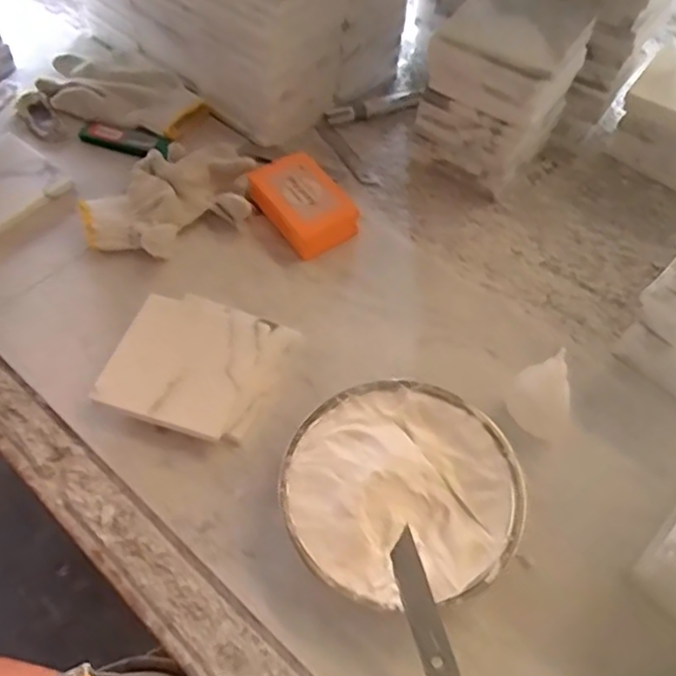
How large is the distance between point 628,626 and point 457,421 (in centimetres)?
16.2

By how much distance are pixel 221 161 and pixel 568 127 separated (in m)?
0.344

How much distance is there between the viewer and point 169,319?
52.1cm

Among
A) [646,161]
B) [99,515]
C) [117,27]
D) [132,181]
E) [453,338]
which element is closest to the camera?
[99,515]

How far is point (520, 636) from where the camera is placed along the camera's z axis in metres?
0.410

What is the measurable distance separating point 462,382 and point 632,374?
0.440ft

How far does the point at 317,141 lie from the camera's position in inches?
26.87

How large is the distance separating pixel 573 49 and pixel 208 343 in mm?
382

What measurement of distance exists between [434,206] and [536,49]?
163mm

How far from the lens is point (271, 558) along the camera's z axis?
0.434m

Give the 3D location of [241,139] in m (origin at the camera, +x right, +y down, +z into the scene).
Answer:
(-0.095, -0.195, 0.650)

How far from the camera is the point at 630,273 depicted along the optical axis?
0.585 meters

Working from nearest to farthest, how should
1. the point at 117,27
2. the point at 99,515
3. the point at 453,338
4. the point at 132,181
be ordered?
the point at 99,515 < the point at 453,338 < the point at 132,181 < the point at 117,27

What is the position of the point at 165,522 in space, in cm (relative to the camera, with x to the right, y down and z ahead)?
(-11.8, 12.6, 45.2)

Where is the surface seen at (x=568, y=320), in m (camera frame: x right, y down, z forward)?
(0.193, -0.015, 0.556)

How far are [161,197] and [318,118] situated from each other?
0.196 m

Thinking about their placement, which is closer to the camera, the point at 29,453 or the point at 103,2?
the point at 29,453

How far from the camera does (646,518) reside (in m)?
0.443

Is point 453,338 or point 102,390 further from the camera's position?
point 453,338

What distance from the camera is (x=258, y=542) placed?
1.440 feet

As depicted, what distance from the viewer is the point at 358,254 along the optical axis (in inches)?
22.89

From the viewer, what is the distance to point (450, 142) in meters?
0.614

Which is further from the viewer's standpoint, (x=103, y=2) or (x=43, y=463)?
(x=103, y=2)
